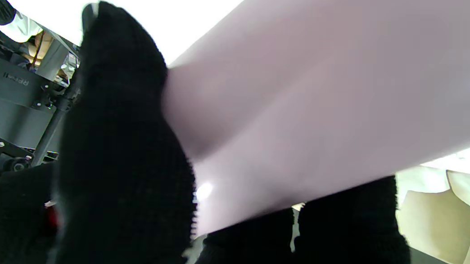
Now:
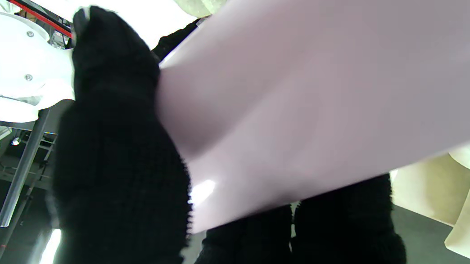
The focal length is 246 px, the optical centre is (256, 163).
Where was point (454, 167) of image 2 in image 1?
[459, 205]
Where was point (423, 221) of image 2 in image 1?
[429, 262]
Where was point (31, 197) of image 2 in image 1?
hidden
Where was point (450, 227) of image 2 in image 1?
out of view
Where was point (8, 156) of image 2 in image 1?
hidden
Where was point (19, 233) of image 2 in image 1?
hidden
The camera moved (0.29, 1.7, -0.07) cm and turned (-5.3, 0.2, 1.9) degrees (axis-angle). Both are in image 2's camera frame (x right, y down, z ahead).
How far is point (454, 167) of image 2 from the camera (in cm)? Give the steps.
Same point in image 1: (459, 205)
Lens distortion: small
Corrected for the turn = (459, 205) rotated by (5.3, -0.2, -1.9) degrees = (456, 175)
Disparity in y = 175 - 167 = 8 px, too small to triangulate
Depth by eye ≈ 47.2 cm
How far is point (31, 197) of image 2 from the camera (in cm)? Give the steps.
Same point in image 1: hidden, so can't triangulate
Depth by eye ≈ 300.2 cm
